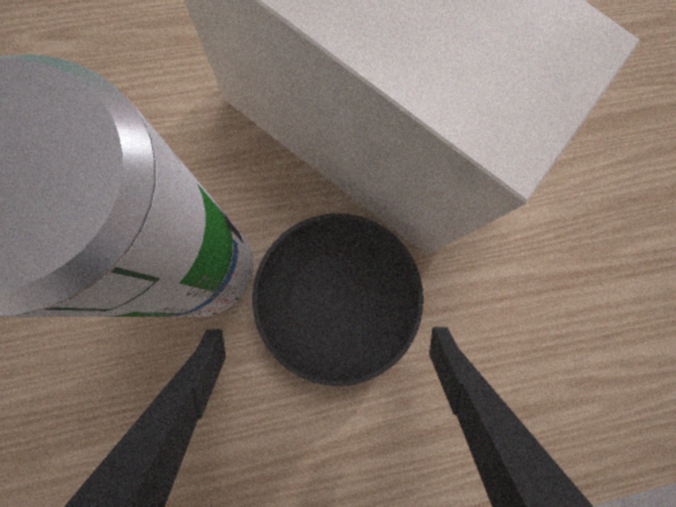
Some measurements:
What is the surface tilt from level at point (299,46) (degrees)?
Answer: 90°.
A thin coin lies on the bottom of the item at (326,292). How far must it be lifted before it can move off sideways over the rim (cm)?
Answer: 1.9 centimeters.
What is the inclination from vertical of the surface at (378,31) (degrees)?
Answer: 90°.
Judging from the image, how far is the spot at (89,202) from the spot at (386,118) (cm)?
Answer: 9.0 centimeters.
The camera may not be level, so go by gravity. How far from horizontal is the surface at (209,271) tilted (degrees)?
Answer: 90°.
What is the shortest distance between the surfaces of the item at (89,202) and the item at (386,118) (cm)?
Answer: 5.4 centimeters.
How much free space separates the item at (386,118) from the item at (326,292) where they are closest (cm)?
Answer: 0.8 centimeters.
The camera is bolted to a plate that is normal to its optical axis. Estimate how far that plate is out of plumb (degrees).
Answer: 80°.
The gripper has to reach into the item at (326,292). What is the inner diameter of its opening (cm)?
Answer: 7.9 centimeters.
